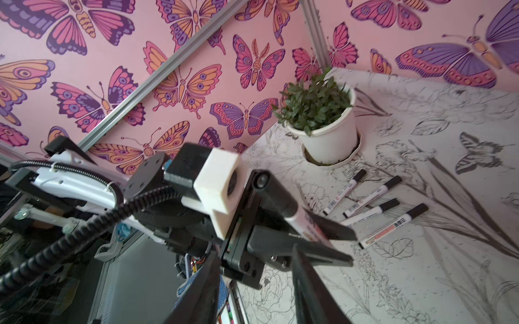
1. In the image, does the black pen cap near [388, 205] appear up or down from the plant pot near [330, 144]?
1) up 2) down
2
2. To back off from the black pen cap near [388, 205], should the gripper slide right or left?
1) left 2) right
1
3. hey, is the gripper to the right of the plant pot near [330, 144] right now?
1) No 2) Yes
1
